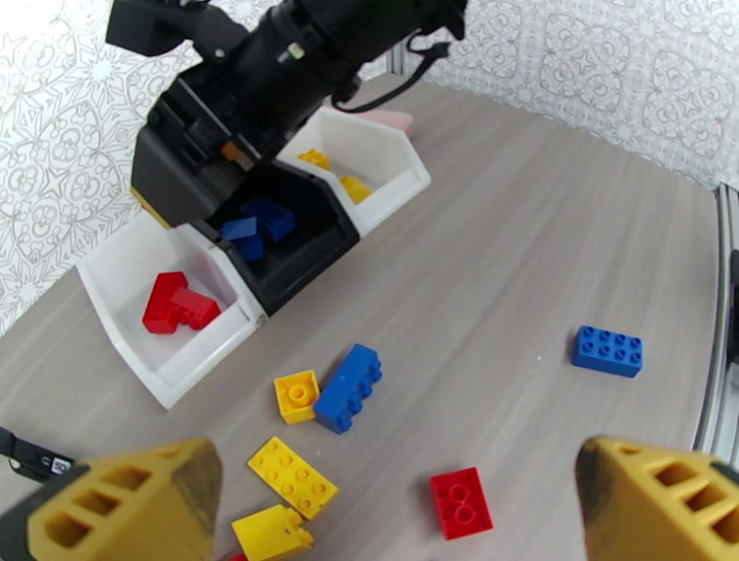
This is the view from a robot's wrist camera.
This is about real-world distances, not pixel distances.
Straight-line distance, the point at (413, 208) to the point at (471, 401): 9.5 inches.
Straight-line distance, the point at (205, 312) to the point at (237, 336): 1.7 inches.
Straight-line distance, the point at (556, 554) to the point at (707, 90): 27.5 inches.
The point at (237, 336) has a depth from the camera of 12.7 inches.
